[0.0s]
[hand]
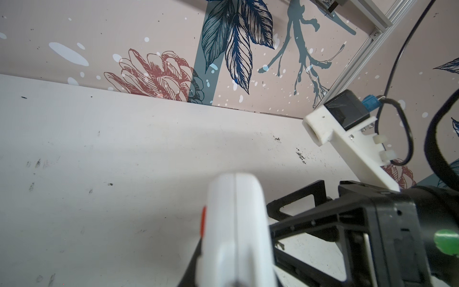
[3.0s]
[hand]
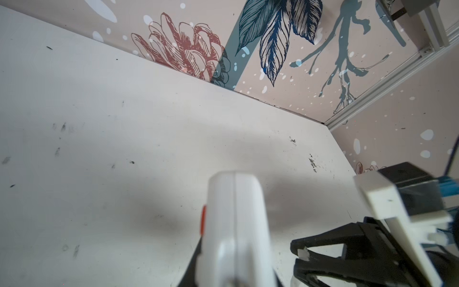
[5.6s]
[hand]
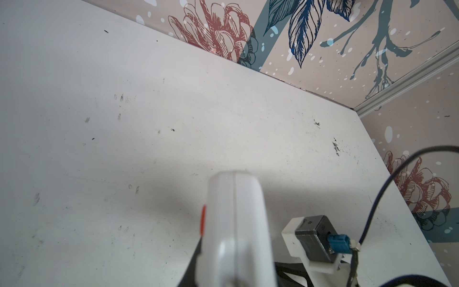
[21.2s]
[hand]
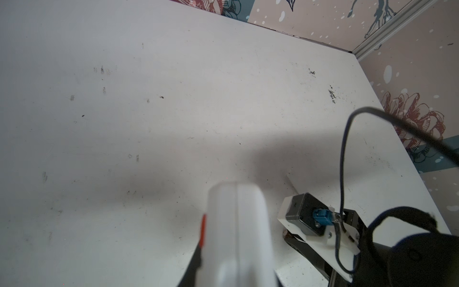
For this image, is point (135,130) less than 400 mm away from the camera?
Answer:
Yep
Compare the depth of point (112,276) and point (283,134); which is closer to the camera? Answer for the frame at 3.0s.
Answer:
Point (112,276), by the look of it.
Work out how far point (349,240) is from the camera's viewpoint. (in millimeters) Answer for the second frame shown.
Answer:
Its depth is about 181 mm.
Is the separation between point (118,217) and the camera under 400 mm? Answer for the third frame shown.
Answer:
Yep
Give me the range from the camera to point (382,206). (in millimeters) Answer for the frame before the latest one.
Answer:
482 mm or so.
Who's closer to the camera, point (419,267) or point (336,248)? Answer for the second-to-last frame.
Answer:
Point (336,248) is closest.
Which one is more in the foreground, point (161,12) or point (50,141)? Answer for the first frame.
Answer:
The nearer one is point (50,141).
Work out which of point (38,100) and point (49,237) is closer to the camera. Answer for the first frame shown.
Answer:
Point (49,237) is nearer.
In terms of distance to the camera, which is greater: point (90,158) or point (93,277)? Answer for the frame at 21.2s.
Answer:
Point (90,158) is farther.
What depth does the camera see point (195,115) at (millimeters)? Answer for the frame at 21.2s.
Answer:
About 300 mm.
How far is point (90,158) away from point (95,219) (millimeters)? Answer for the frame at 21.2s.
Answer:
Somewhere around 75 mm.
